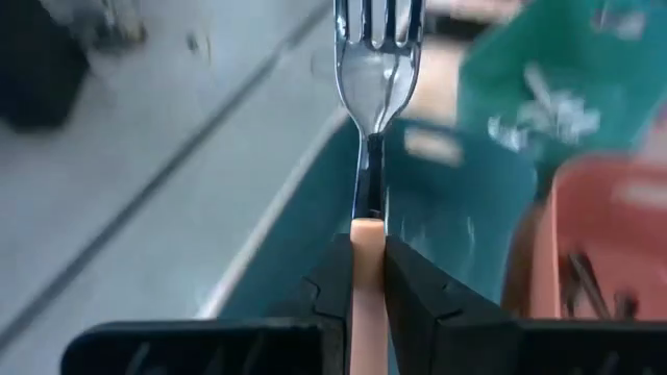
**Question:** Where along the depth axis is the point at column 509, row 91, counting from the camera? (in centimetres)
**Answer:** Roughly 48.8 centimetres.

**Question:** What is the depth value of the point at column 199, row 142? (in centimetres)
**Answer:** It's 169.9 centimetres away.

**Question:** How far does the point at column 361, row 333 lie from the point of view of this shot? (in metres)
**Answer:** About 0.091 metres from the camera.

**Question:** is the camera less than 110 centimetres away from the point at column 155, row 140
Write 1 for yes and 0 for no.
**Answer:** 0

